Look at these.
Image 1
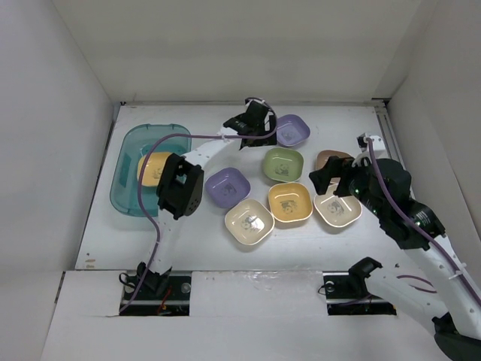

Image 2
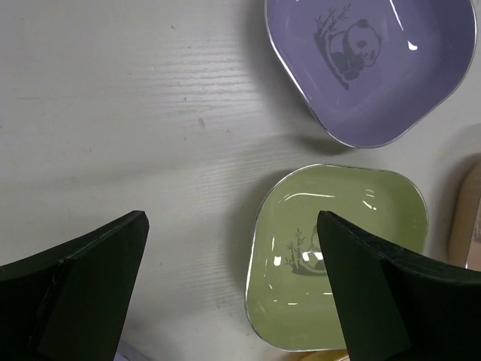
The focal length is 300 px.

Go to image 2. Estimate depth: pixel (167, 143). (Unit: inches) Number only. 8
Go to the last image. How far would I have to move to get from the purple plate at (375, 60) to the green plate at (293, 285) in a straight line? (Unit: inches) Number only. 8
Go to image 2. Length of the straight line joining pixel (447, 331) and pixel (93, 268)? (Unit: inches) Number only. 4
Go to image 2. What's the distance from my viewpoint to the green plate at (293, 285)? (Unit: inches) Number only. 10
